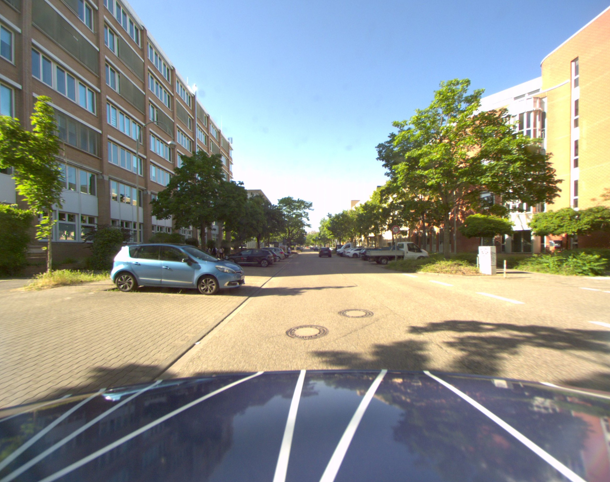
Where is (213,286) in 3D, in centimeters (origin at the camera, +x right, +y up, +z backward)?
(-291, -145, -755)

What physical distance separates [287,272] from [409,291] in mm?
9575

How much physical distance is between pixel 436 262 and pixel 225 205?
15248mm

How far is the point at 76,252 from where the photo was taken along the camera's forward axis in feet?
58.0

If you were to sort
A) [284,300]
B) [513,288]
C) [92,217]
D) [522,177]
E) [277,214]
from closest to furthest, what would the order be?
[284,300] < [513,288] < [522,177] < [92,217] < [277,214]

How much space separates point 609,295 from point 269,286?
11682mm

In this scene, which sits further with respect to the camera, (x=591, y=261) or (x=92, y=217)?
(x=92, y=217)

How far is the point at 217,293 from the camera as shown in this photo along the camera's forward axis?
760cm

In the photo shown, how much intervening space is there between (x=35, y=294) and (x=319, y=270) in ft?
42.9

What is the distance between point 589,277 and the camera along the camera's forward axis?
11.6 metres

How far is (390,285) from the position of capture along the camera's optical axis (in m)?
9.46

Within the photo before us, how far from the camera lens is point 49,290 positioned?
7740 millimetres

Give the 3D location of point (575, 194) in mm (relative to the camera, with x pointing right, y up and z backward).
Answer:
(25905, 4425, -23269)

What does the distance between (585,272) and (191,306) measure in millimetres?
17795

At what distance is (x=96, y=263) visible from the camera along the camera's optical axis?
544 inches

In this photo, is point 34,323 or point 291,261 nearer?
point 34,323

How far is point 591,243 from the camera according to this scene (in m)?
20.0

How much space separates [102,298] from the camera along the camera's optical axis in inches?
276

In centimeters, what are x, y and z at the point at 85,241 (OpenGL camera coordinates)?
(-1517, -9, -1646)

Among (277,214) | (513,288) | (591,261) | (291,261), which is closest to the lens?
(513,288)

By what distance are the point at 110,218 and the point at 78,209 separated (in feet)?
8.78

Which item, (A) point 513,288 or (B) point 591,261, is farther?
(B) point 591,261

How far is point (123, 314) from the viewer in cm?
562
